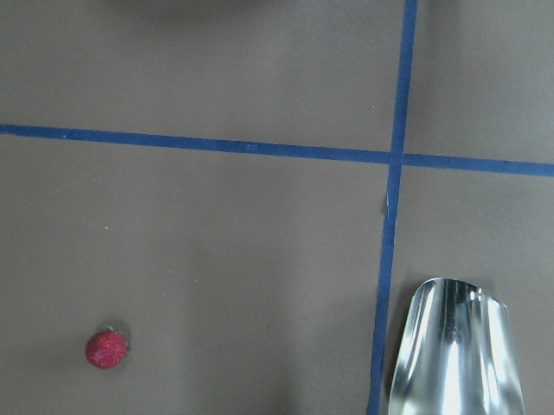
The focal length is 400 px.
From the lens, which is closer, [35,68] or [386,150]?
[386,150]

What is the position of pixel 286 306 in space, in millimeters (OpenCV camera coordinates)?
(7, 84, 336)

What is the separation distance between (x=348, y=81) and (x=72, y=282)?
0.965 ft

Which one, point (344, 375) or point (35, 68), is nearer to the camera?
point (344, 375)

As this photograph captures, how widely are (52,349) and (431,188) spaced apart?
355 mm

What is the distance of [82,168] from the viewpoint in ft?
1.150

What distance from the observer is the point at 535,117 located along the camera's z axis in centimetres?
31.8

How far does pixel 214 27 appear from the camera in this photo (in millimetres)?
340

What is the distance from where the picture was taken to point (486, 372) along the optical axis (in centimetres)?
30.8

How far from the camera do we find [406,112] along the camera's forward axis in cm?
32.6

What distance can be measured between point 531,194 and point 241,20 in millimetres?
277

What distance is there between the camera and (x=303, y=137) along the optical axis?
0.334 meters

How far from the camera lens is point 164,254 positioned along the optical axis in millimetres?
345

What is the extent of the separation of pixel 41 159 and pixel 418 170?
32.6 cm

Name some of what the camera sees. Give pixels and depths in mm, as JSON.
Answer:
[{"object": "shiny metal scoop", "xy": [454, 345], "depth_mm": 311}]

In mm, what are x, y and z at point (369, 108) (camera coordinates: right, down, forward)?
(75, -80, 329)

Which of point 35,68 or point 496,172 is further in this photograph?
point 35,68

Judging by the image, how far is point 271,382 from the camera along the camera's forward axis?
337 mm
